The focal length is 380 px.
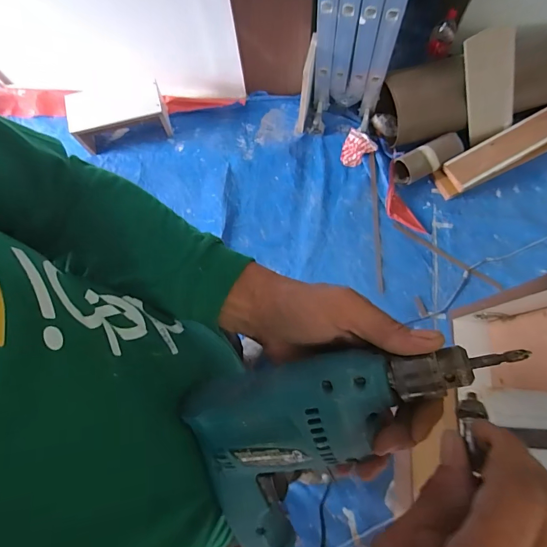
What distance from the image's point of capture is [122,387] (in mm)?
256

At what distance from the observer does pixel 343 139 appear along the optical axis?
1635 millimetres

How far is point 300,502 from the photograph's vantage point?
4.323 ft

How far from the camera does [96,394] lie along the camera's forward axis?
231 mm

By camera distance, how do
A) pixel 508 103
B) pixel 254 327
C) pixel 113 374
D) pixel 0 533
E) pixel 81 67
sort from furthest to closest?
pixel 81 67 → pixel 508 103 → pixel 254 327 → pixel 113 374 → pixel 0 533

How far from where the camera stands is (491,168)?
4.841ft

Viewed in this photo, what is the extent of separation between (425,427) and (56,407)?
0.211 meters

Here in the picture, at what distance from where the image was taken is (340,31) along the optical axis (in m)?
1.259

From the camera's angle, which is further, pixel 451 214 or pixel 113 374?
pixel 451 214

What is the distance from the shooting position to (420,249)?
59.80 inches

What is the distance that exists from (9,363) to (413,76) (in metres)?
1.638

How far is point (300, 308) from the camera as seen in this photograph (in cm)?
28.6

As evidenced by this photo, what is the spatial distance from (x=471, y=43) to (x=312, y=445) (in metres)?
1.511

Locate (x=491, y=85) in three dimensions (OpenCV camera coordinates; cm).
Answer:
(81.6, -70.4, 136.5)

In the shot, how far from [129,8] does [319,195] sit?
3.525ft

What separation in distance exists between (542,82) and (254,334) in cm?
188.7

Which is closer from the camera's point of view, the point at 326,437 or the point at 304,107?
the point at 326,437

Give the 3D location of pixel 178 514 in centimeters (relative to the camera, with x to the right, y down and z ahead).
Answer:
(-6.4, 16.5, 27.8)

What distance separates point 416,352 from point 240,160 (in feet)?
5.046

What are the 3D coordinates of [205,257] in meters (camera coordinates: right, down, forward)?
(-0.057, -0.015, 0.328)

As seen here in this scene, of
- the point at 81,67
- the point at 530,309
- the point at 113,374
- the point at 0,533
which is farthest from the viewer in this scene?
the point at 81,67

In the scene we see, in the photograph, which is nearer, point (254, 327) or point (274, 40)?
point (254, 327)

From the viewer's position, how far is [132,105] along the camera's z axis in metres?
1.906
